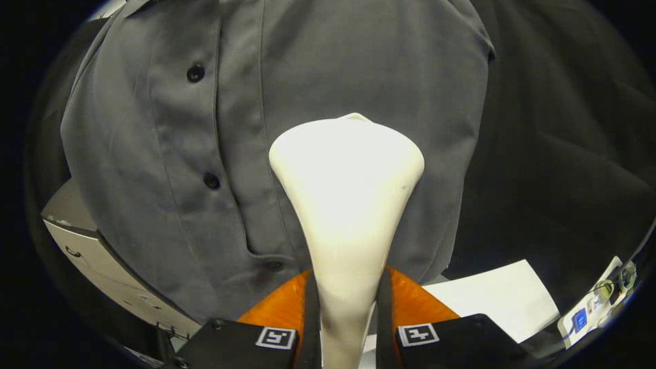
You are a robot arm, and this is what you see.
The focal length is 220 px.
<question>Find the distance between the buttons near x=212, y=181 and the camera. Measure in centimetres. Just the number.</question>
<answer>17.8</answer>
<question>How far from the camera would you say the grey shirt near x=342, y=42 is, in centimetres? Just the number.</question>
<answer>14.3</answer>
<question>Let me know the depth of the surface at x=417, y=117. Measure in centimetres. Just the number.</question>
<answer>17.7</answer>
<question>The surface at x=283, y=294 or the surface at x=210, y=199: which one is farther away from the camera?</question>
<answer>surface at x=210, y=199</answer>
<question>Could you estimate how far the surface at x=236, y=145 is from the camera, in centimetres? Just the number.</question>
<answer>17.0</answer>
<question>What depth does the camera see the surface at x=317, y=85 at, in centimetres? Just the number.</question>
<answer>15.7</answer>
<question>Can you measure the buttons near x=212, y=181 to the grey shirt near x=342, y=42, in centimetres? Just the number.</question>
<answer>17.7</answer>
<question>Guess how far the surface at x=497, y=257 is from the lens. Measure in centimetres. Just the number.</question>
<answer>88.5</answer>
